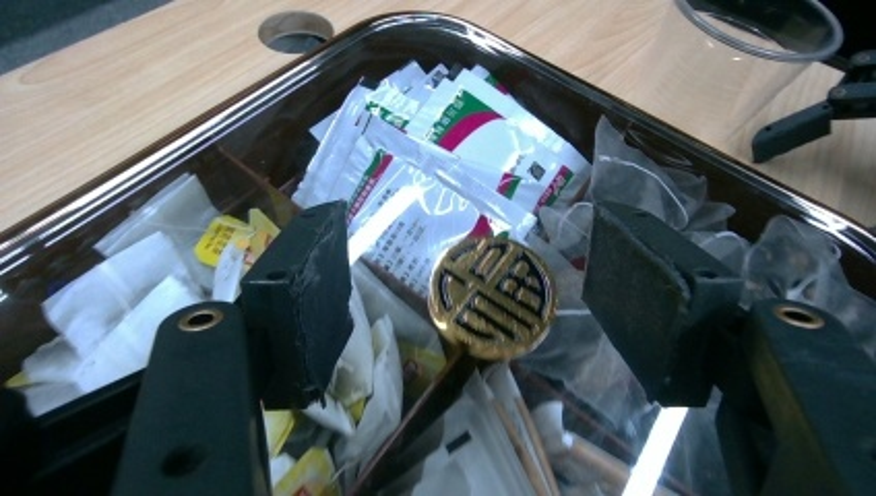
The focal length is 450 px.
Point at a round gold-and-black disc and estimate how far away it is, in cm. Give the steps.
Location: (490, 284)
Opposite edges: (430, 298), (554, 298)
Apparent size = 554 - 430 = 124 px
Actual size ≈ 3.1 cm
Depth = focal length * actual size / apparent size = 450 * 3.1 / 124 = 11.2 cm
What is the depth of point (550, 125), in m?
0.21
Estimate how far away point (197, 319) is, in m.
0.07
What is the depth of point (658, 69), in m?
0.22
